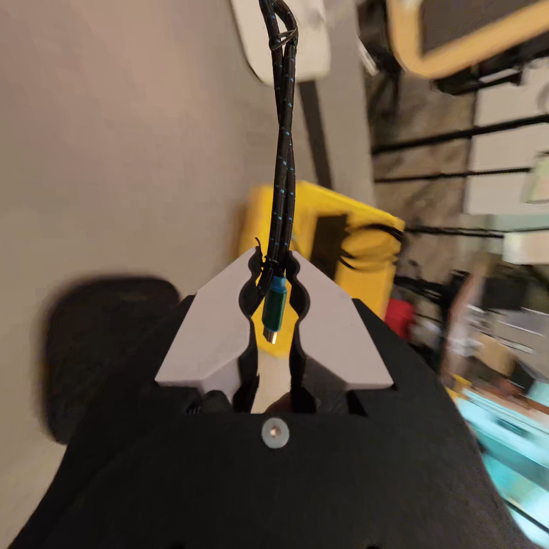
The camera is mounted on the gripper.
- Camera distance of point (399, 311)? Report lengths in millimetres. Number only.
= 2437
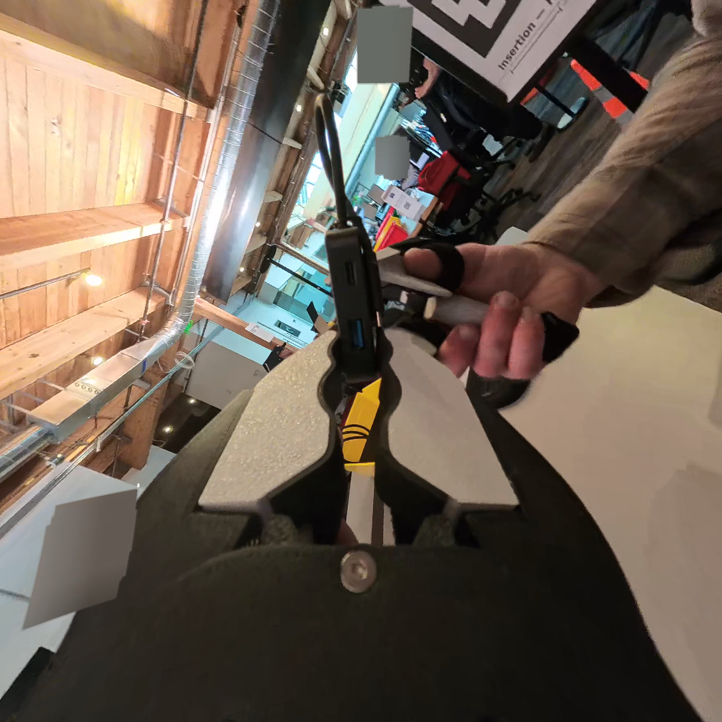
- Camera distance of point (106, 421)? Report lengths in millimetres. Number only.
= 4745
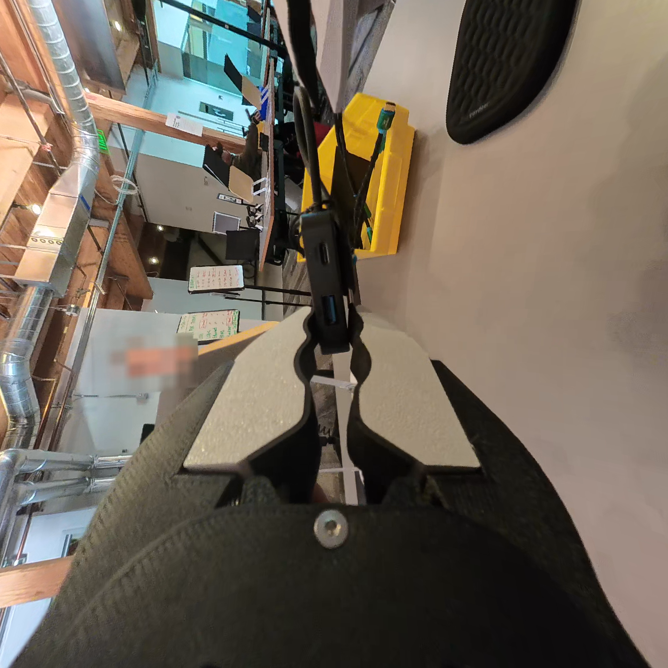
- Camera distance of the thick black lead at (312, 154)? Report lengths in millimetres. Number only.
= 112
